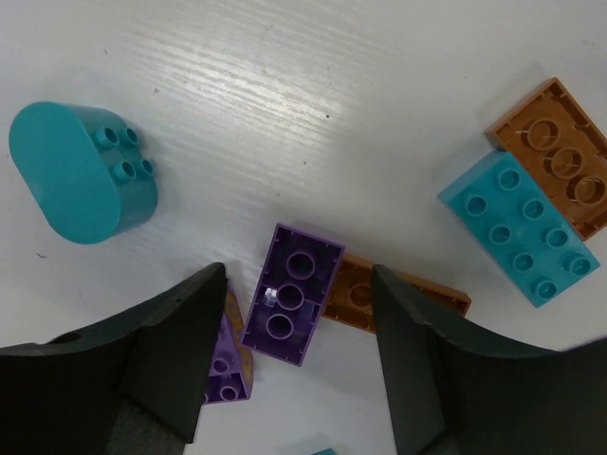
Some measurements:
(1) To approach the teal oval brick at x=81, y=174, should a gripper at the image's centre head left or right in the picture?
Options: right | left
Solution: left
(2) Putting the purple brick at x=291, y=305 into the spot the teal oval brick at x=81, y=174 currently occupies means moving it which way in the image, right or left?
Options: right | left
Solution: left
(3) If a horizontal line sweeps down the photo from its top edge, which would it touch first, the teal oval brick at x=81, y=174 or the purple brick at x=291, y=305?
Options: the teal oval brick | the purple brick
Solution: the teal oval brick
